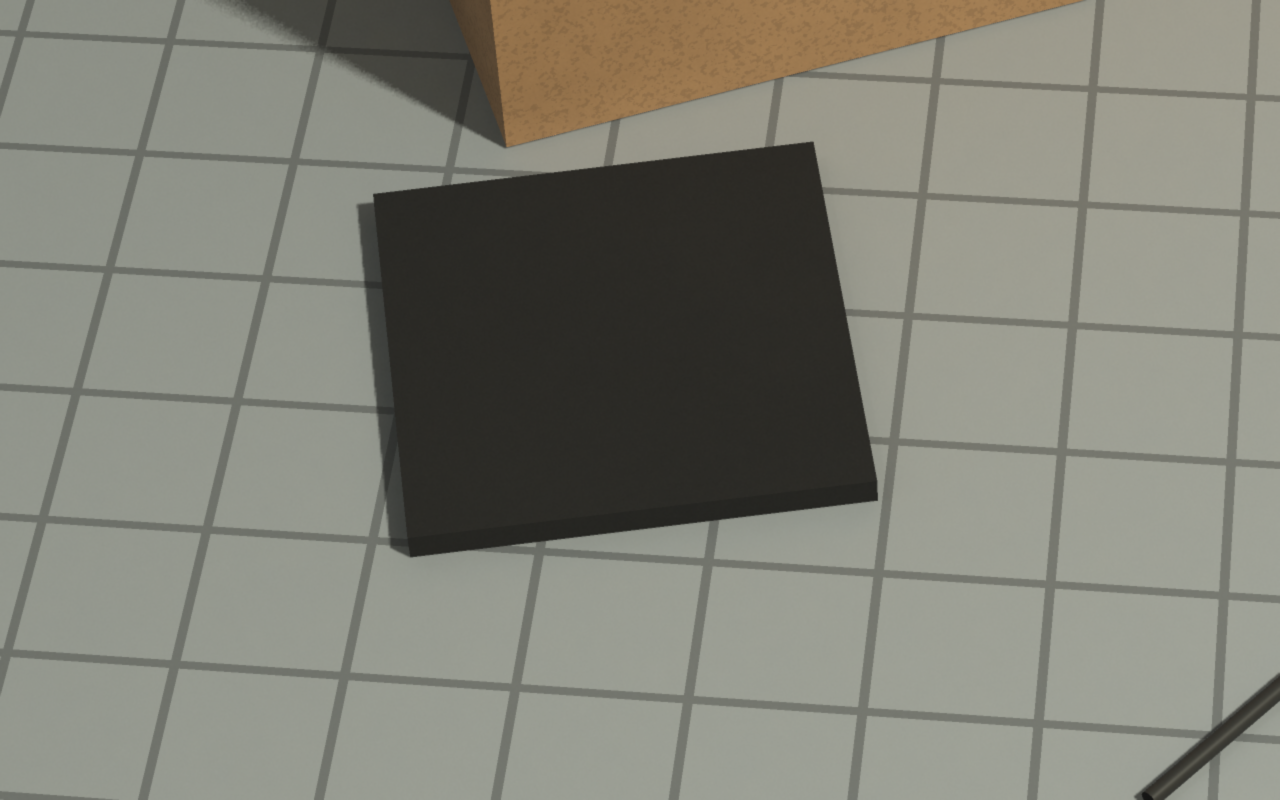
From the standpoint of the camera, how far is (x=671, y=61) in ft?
3.618

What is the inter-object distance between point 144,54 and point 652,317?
0.161m

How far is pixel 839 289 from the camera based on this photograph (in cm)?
106.4

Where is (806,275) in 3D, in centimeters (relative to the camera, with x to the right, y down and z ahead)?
(3.9, -2.9, 106.7)

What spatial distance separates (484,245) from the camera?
3.540ft

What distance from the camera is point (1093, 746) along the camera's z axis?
0.984 meters

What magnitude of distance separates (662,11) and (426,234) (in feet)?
0.255

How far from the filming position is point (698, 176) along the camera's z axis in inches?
42.90

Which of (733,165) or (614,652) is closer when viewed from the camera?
(614,652)

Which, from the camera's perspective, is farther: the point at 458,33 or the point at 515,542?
the point at 458,33

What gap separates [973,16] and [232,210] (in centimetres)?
18.8

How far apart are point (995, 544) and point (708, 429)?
71 mm

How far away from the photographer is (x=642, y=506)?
1.025m

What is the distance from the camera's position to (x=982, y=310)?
1.067 meters

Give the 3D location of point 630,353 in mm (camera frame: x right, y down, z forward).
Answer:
(-2, -11, 1055)

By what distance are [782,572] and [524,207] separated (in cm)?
12.3

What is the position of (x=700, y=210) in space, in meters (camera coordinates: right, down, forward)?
(0.014, -0.045, 1.082)

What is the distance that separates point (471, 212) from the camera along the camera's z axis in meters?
1.086

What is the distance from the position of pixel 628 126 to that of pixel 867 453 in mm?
125

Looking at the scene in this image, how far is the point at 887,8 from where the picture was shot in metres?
1.111

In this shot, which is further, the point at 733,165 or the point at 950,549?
the point at 733,165
